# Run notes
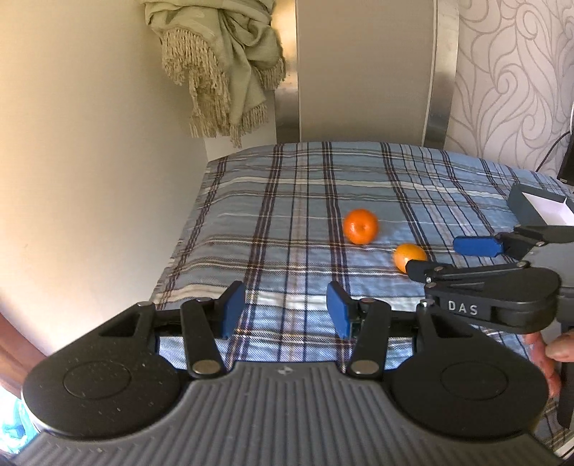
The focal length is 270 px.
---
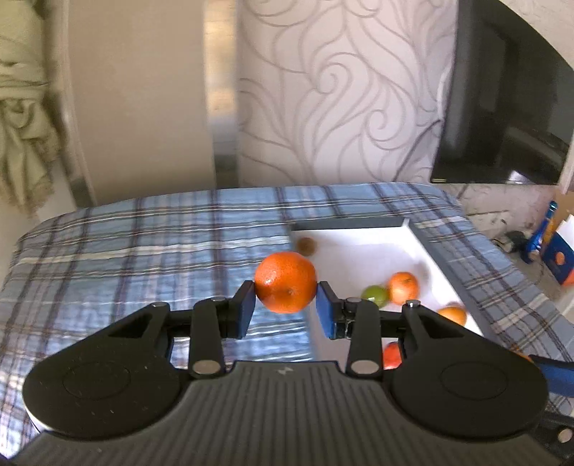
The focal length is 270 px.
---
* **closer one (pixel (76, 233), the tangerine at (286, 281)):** The tangerine at (286, 281)
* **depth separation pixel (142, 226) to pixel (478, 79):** 6.7 centimetres
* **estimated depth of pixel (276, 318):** 25.9 centimetres
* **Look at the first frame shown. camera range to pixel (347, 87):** 48.8 centimetres
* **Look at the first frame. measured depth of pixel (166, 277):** 29.2 centimetres
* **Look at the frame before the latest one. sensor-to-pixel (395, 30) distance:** 39.4 centimetres
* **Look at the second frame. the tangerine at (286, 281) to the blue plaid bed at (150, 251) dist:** 26.8 centimetres
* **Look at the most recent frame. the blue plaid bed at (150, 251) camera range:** 33.2 centimetres
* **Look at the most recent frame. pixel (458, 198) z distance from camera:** 73.2 centimetres
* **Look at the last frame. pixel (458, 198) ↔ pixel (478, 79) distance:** 40.6 centimetres
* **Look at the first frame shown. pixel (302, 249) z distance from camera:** 28.8 centimetres
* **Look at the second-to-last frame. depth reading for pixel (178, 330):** 8.7 centimetres
